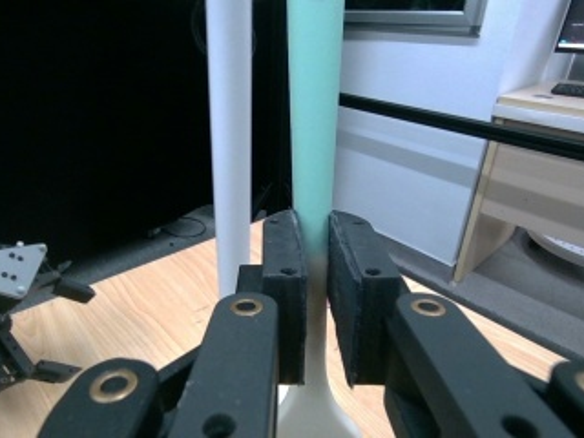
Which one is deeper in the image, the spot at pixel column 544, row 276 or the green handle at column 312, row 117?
the spot at pixel column 544, row 276
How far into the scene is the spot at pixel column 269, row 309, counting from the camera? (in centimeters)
6.8 centimeters
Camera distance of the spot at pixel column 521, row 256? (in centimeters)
184.3 centimeters
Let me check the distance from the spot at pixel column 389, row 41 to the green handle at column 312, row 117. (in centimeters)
161.5 centimeters
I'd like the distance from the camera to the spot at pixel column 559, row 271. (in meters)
1.745 meters
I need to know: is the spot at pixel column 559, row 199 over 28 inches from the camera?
yes
